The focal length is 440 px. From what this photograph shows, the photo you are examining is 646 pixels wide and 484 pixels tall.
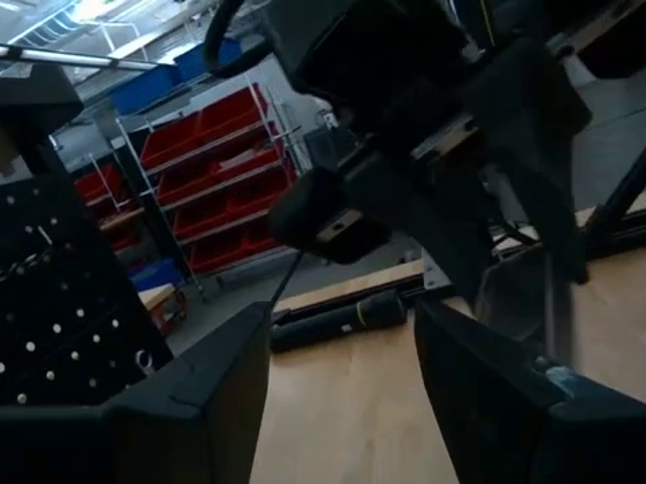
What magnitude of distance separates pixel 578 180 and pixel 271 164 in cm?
223.4

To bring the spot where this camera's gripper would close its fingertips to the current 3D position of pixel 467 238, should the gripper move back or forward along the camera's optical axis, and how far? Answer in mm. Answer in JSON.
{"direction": "forward", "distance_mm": 64}

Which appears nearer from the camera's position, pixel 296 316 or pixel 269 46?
pixel 269 46

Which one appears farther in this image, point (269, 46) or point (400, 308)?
point (400, 308)

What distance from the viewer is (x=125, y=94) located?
11.409ft

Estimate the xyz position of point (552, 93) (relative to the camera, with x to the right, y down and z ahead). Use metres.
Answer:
(0.082, -0.053, 0.158)

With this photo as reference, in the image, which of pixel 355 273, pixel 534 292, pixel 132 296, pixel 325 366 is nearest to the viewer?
pixel 534 292

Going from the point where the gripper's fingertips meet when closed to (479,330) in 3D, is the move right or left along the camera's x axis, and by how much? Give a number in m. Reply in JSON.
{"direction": "right", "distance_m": 0.025}

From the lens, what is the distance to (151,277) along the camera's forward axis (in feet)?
10.63

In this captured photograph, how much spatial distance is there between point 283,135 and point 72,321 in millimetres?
3270

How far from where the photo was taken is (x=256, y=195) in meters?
3.58

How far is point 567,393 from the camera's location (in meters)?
0.06

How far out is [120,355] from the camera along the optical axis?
1.517ft

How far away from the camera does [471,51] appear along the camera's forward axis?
179 mm

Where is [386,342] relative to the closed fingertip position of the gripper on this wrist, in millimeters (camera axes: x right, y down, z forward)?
(79, 115, 477)

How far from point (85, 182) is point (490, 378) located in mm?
4479

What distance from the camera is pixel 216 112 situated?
3474mm

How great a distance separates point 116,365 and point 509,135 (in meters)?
0.45

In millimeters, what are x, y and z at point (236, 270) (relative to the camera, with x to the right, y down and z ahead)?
(-787, 261, 3907)

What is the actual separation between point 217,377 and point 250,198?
359.4cm

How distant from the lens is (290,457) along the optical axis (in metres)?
0.44

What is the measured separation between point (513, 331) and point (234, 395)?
10.6cm

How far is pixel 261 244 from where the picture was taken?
3.64 m

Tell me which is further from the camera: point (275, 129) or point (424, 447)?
point (275, 129)

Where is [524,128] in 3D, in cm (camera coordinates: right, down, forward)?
(6.9, -3.9, 15.1)

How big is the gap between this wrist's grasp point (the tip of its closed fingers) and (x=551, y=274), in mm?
75

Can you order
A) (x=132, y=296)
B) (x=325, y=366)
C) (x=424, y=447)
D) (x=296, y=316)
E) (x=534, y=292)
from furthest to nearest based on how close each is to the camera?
(x=296, y=316), (x=325, y=366), (x=132, y=296), (x=424, y=447), (x=534, y=292)
